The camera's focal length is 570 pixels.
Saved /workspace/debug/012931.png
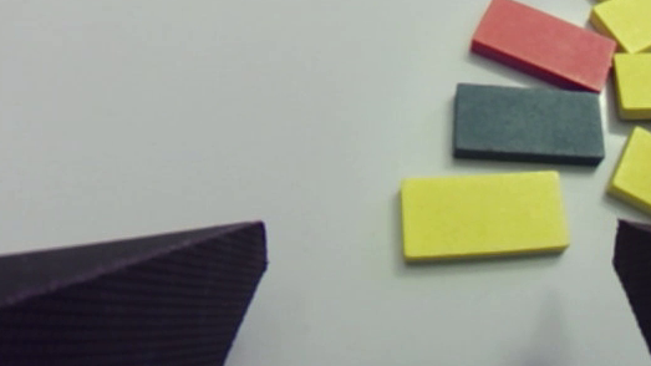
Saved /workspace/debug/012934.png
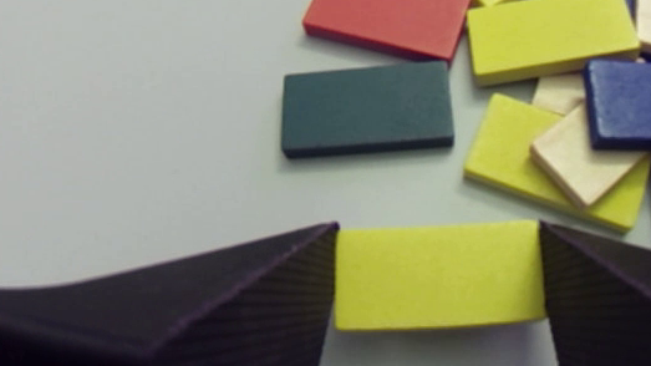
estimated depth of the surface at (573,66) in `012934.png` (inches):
4.9
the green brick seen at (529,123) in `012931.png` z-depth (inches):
5.7
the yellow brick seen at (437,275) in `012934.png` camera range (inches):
5.5
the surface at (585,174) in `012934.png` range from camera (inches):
4.5
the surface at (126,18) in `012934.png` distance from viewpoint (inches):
6.6
